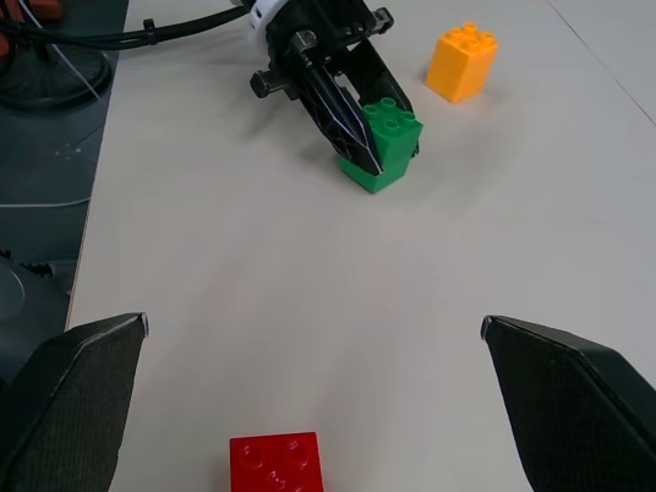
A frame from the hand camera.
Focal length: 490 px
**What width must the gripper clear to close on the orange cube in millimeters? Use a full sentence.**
In reality, the orange cube is 40 mm wide.

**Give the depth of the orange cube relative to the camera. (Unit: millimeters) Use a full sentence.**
In camera coordinates, the orange cube has a depth of 314 mm.

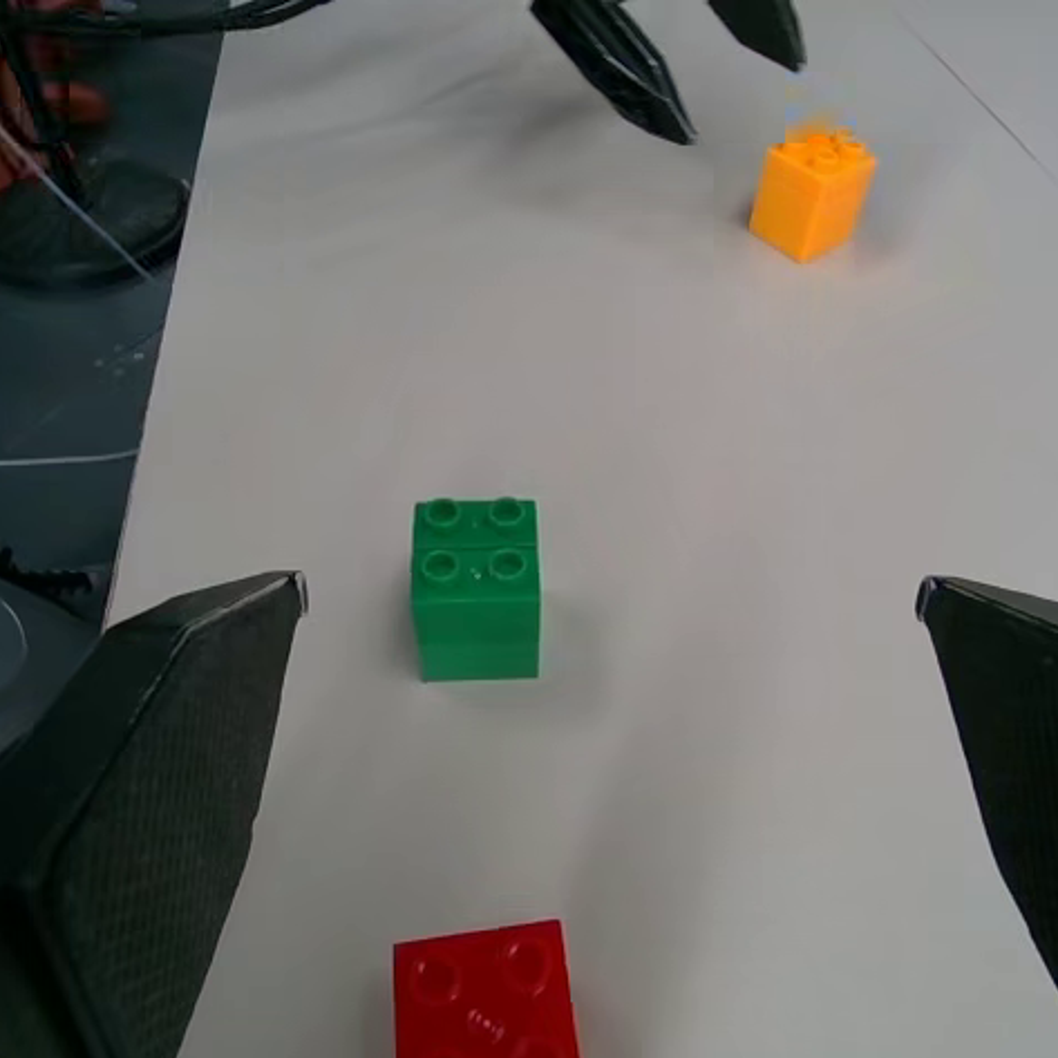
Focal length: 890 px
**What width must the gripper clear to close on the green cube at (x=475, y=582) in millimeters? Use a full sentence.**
In reality, the green cube at (x=475, y=582) is 29 mm wide.

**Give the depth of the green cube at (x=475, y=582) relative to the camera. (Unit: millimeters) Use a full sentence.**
In camera coordinates, the green cube at (x=475, y=582) has a depth of 198 mm.

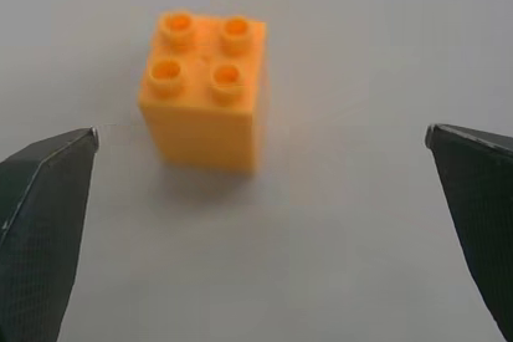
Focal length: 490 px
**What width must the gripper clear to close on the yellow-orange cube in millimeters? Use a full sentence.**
In reality, the yellow-orange cube is 29 mm wide.

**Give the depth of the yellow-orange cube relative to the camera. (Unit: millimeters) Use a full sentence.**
In camera coordinates, the yellow-orange cube has a depth of 121 mm.

